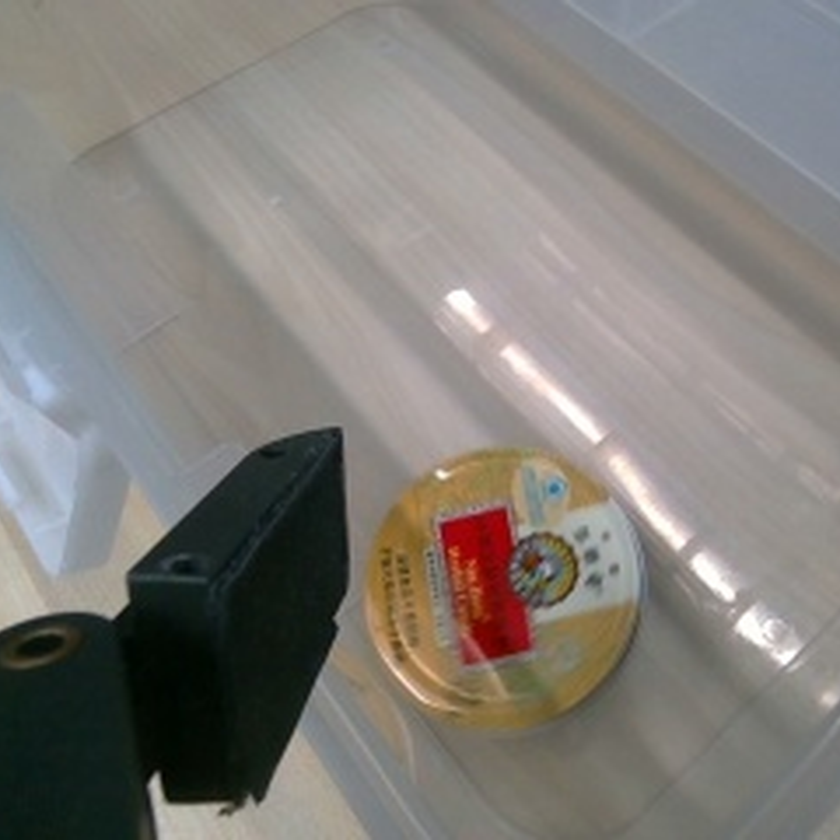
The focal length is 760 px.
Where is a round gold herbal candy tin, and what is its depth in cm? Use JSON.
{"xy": [505, 561], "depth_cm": 19.2}
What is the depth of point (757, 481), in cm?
22.9
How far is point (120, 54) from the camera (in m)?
0.32
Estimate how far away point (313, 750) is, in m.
0.19
